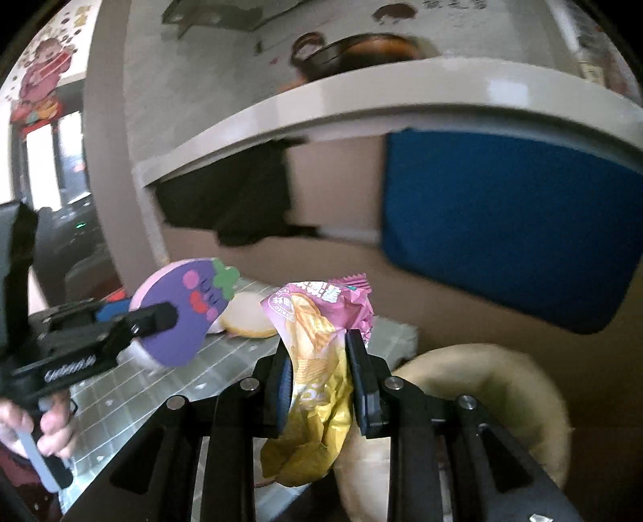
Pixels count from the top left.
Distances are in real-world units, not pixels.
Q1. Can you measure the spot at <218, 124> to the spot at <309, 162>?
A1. 0.214m

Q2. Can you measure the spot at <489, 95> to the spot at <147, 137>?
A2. 1.109m

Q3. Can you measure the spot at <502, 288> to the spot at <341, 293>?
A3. 0.240m

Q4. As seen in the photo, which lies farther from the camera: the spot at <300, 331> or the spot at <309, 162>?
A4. The spot at <309, 162>

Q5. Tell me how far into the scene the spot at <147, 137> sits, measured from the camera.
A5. 0.718m

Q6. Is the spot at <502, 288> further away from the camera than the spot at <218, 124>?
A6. Nope

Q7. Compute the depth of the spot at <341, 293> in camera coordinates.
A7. 0.127m

